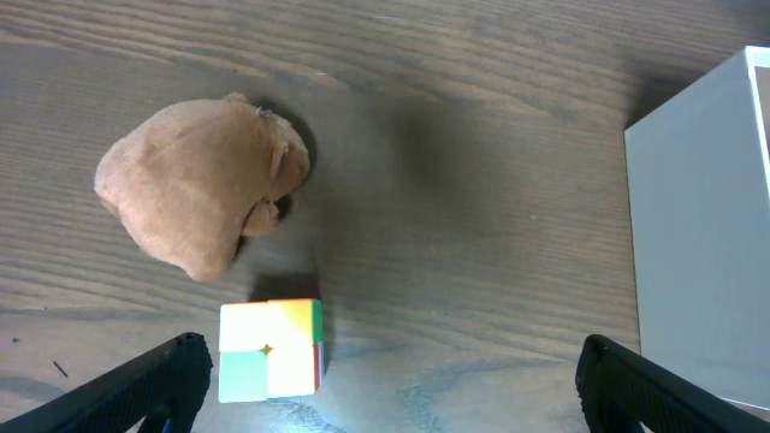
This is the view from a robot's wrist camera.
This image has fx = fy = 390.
Going from the top of the image toward the bottom, which do you get to later: the small coloured puzzle cube at (271, 331) or the brown plush toy?

the small coloured puzzle cube

To push the brown plush toy off the nearer of the photo's left and right edges, which side of it do I poke, left or right?

right

Treating the image as a 2D array with row 0 at the bottom, is the small coloured puzzle cube at (271, 331) in a higher-numbered row than the brown plush toy?

no

Is the left half of the image free of the brown plush toy?

no

